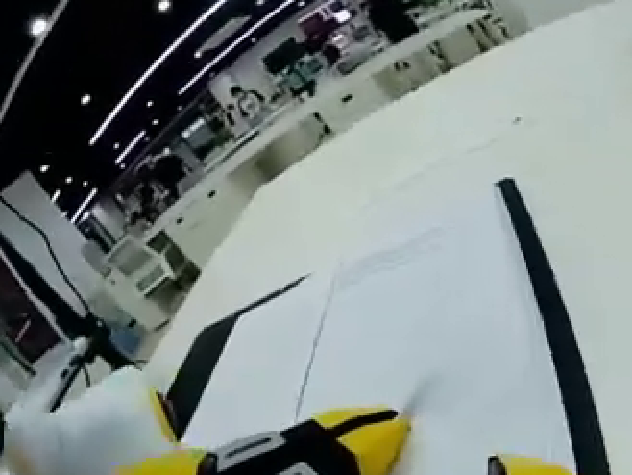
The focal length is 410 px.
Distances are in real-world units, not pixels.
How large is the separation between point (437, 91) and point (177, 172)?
14.518 ft

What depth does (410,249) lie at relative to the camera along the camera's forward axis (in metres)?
0.367

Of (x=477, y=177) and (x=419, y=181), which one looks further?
(x=419, y=181)

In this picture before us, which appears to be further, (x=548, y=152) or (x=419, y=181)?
(x=419, y=181)

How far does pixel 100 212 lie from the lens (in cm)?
550.0

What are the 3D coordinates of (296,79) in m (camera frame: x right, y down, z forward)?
(-0.295, -2.268, 5.520)

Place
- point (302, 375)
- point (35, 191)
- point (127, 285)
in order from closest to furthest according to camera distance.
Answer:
1. point (302, 375)
2. point (127, 285)
3. point (35, 191)

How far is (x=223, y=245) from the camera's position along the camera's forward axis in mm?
976

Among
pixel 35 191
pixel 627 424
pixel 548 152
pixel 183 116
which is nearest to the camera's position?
pixel 627 424

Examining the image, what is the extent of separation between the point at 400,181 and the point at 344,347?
30.0 centimetres

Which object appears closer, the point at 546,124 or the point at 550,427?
the point at 550,427

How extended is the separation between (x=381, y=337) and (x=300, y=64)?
223.86 inches

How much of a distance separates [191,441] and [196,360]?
0.553 feet

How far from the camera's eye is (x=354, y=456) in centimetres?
17.7

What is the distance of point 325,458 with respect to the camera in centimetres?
18.3

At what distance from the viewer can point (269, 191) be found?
1.128 metres

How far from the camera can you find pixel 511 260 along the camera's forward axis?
0.868 ft

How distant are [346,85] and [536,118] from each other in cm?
209.3

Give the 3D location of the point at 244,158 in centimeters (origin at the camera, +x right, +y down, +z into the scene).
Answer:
(-49.4, -55.3, 276.5)

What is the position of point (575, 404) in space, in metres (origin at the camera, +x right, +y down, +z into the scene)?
(0.127, 0.079, 0.156)

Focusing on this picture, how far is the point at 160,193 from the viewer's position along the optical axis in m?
4.773

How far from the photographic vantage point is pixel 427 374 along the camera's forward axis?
23.2 centimetres

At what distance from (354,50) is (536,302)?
172.08 inches
